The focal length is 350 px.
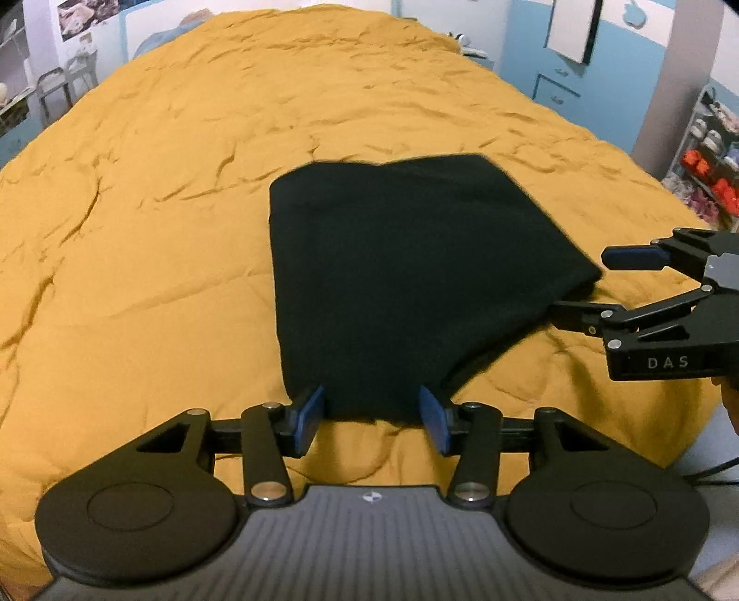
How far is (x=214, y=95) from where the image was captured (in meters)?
0.63

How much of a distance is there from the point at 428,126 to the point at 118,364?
1.608 ft

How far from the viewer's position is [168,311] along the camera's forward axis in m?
0.20

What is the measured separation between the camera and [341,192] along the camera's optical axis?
281 millimetres

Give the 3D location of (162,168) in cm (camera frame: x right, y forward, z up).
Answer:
(-29.2, 40.0, 19.6)

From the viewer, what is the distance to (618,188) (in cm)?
37.9

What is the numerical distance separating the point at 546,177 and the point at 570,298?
244mm

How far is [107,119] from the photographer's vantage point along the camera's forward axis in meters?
0.59

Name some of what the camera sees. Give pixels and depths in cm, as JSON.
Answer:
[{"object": "black pants", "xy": [396, 277], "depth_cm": 21.6}, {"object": "mustard-yellow bedspread", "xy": [161, 208], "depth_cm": 32.9}]

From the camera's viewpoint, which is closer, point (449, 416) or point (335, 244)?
point (449, 416)

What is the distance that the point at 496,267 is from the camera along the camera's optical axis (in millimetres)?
221

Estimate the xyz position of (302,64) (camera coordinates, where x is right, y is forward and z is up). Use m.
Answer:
(-0.188, 0.801, 0.690)

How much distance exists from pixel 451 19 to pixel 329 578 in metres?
2.24

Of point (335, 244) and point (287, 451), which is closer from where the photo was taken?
point (287, 451)

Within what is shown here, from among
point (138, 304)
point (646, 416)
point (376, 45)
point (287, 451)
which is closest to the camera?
point (287, 451)

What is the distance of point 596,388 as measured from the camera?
18.3 cm

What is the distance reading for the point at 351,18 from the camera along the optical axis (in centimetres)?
105.3

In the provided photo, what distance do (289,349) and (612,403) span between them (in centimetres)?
20.5
